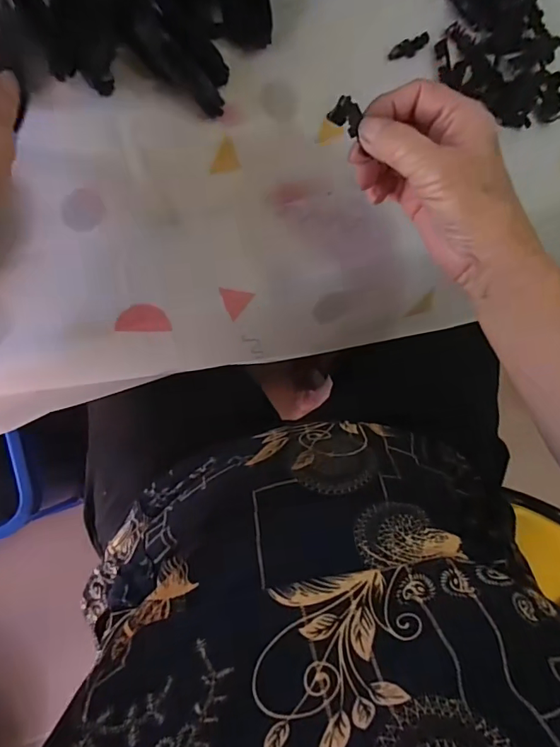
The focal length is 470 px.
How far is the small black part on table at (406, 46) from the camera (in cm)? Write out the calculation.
Opposite edges: (387, 56), (429, 41)
Physical span ≈ 3.6 cm
Span in pixels = √((429 - 387)² + (56 - 41)²) = 45 px
Depth = focal length · physical span / span in pixels = 470 · 3.6 / 45 = 37.6 cm
